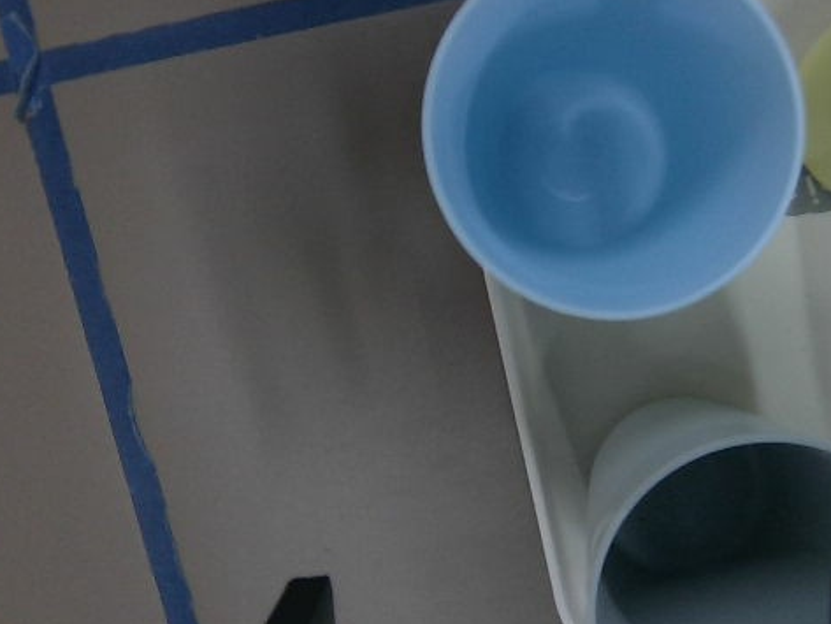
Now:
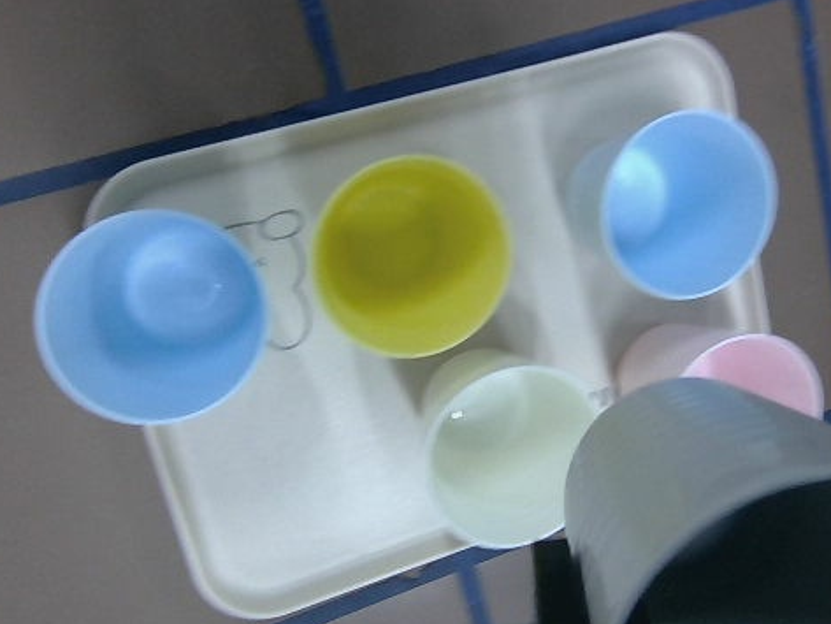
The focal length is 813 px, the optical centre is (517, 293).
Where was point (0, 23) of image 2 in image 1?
out of view
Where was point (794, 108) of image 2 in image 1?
out of view
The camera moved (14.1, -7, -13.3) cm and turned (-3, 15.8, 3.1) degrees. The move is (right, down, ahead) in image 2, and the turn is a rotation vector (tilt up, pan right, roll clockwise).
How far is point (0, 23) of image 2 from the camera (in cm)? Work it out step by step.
Match in image 1: out of view, so can't triangulate
Depth by eye ≈ 33.4 cm
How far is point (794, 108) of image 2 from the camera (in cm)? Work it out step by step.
Match in image 1: out of view, so can't triangulate
Depth by eye ≈ 45.8 cm
